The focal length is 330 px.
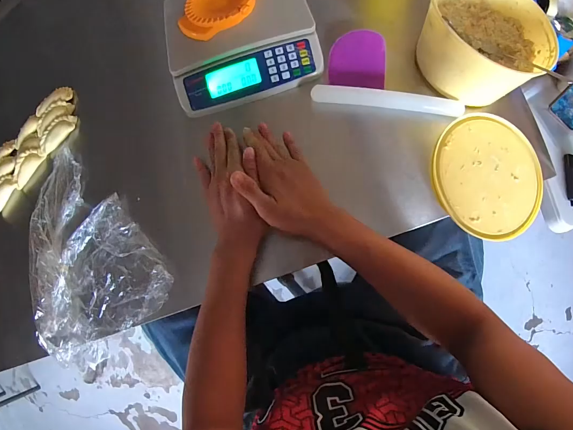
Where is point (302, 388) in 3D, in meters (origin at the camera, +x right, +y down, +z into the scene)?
(0.015, 0.234, 0.404)

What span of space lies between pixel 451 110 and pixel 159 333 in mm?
592

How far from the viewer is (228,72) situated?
0.451 m

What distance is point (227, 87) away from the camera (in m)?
0.457

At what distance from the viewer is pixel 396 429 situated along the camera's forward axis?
286mm

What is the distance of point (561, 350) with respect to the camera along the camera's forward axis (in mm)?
1090

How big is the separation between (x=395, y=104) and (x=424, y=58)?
0.287ft

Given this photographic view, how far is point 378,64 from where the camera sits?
0.451 meters

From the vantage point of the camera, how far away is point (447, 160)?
42.8 cm

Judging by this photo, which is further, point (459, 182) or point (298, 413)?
point (459, 182)

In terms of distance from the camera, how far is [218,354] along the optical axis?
1.155ft

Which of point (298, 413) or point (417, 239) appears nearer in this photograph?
point (298, 413)

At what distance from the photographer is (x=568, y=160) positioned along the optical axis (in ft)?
1.504

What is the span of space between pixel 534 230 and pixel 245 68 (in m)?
1.424

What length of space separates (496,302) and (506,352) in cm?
118.3

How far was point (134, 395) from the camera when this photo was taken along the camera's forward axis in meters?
1.253

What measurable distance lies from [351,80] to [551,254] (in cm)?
137.8

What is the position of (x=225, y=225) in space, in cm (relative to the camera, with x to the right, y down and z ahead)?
(-7.4, 1.2, 39.3)

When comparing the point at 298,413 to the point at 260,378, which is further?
the point at 260,378

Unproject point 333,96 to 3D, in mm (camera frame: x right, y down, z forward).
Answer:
(61, -171, 447)

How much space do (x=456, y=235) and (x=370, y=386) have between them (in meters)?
0.271
